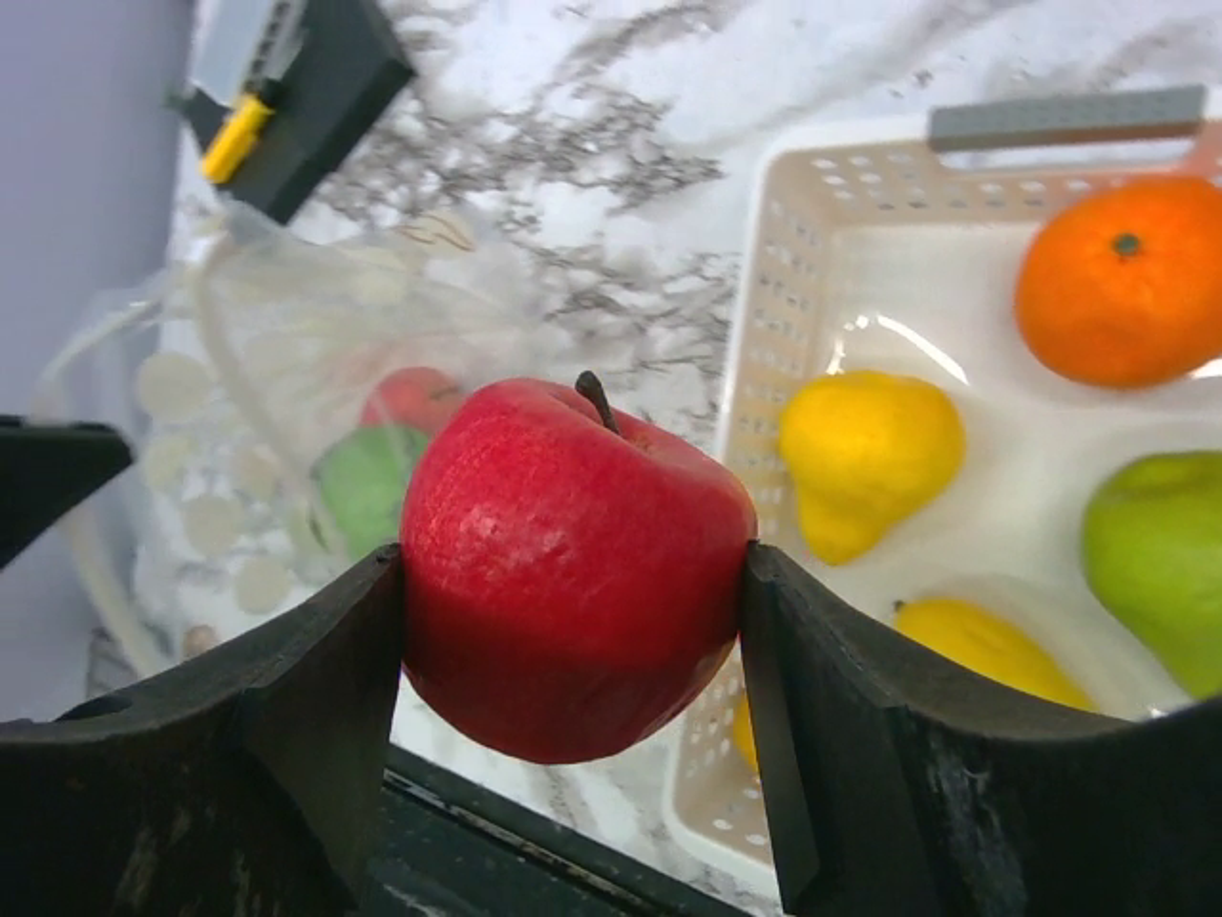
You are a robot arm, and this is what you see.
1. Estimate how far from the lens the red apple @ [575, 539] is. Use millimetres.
around 120 millimetres
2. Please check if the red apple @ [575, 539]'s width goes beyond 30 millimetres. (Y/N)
Y
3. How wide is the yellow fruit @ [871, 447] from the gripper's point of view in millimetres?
around 74 millimetres
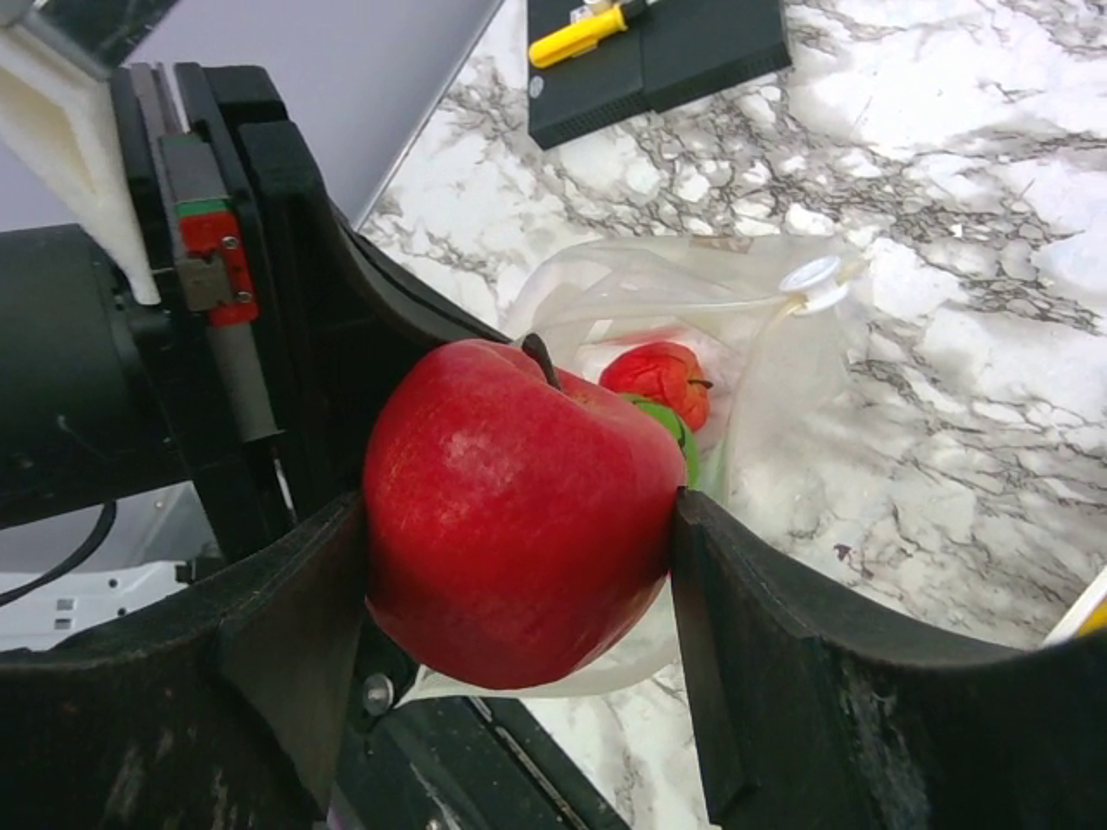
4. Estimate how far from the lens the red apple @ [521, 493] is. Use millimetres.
around 119 millimetres
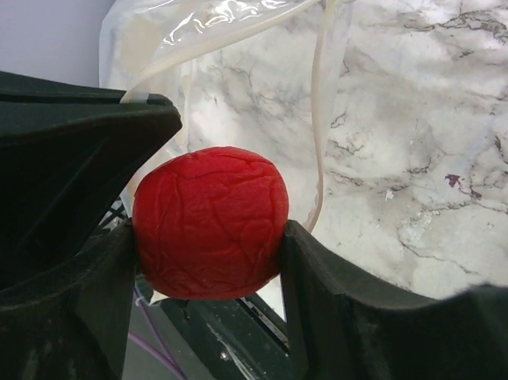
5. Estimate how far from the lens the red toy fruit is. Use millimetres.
around 119 millimetres
